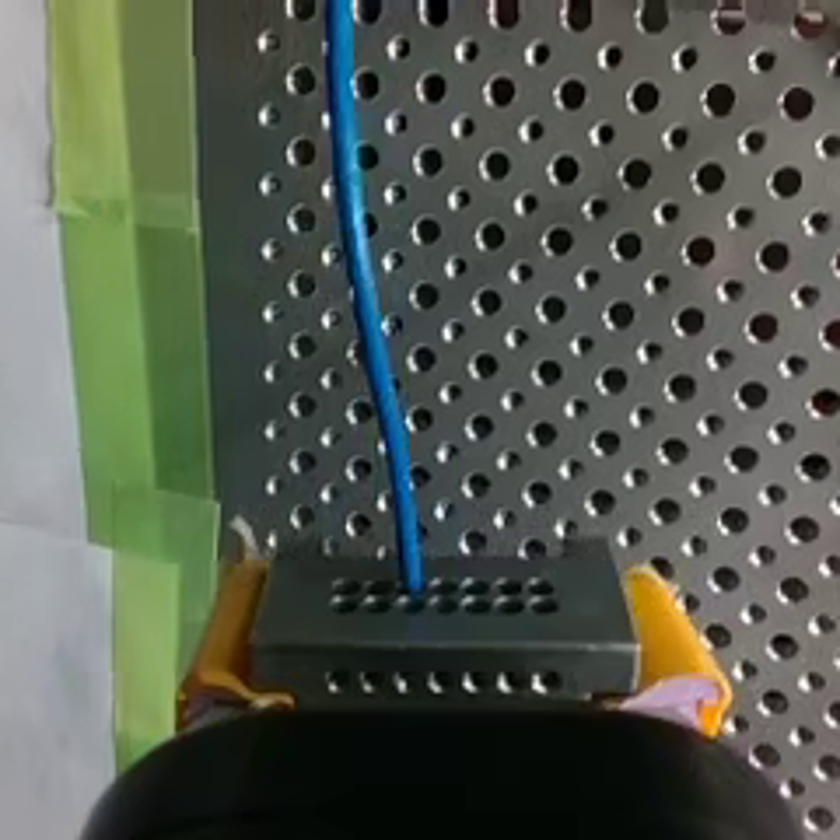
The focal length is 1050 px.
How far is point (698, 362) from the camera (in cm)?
30.9
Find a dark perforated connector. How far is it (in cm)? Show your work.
Location: (442, 614)
Edges: (253, 623), (631, 623)
Apparent size = 631 − 253 = 378 px
True size ≈ 4.0 cm
Distance from the camera = focal length × true size / apparent size = 1050 × 4.0 / 378 = 11.1 cm
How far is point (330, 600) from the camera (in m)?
0.117
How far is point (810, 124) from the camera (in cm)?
28.1
